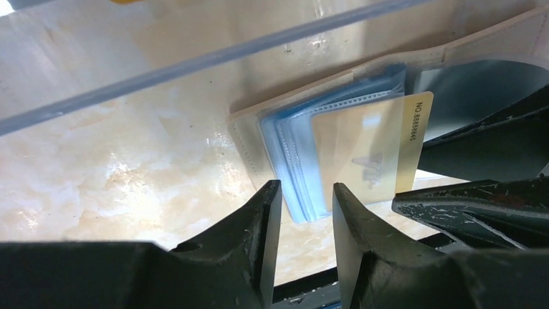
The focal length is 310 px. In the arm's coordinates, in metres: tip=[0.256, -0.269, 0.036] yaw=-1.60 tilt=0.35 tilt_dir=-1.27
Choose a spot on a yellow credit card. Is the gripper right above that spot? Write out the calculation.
Yellow credit card: at (370, 134)
Spot straight below the gripper: (295, 170)
Offset right in the picture ≈ 0.034 m
Offset up in the picture ≈ 0.022 m
Picture right, in the arm's axes = (cos(yaw), sin(yaw)) = (cos(-1.60), sin(-1.60)) = (-0.029, -1.000)
Picture up, in the arm's axes = (-sin(yaw), cos(yaw)) = (1.000, -0.029)
Move = offset right · picture right + offset up · picture up = 0.034 · (-0.029, -1.000) + 0.022 · (1.000, -0.029) = (0.021, -0.035) m
New position = tip + move = (0.256, -0.269) + (0.021, -0.035) = (0.277, -0.304) m
Length of the move = √(0.021² + (-0.035)²) = 0.041 m
Lined up (within 0.02 m)? 0.041 ≥ 0.02, so no
